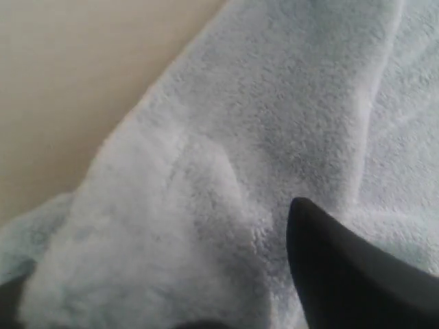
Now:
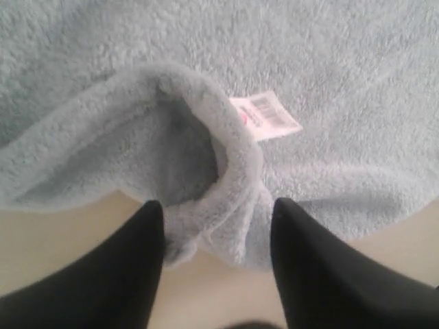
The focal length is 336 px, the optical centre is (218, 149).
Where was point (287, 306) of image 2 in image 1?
on the gripper
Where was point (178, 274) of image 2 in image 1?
out of view
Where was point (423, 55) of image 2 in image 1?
out of view
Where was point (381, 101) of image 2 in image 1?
[402, 145]
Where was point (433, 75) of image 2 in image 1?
out of view
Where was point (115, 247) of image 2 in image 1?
on the gripper
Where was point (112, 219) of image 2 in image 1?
hidden
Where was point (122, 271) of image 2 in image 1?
on the gripper
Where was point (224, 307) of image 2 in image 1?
out of view
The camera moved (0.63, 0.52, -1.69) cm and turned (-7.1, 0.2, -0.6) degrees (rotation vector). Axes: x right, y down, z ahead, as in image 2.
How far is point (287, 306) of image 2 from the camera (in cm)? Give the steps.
In image 1: it moves with the camera, so can't triangulate
Depth by eye: about 10.0 cm
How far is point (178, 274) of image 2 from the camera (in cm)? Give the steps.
In image 1: out of view, so can't triangulate
Depth by eye: about 20.7 cm
